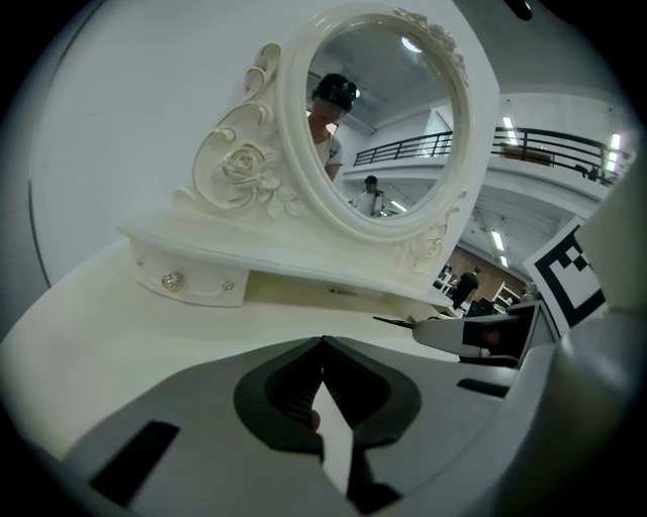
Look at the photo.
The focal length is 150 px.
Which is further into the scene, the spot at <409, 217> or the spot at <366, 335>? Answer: The spot at <409, 217>
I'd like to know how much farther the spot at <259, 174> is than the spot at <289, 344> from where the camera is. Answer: 12.6cm
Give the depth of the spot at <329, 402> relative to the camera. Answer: 12.9cm
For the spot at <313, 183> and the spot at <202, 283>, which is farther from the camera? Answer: The spot at <313, 183>
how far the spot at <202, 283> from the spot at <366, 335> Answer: 26.9cm
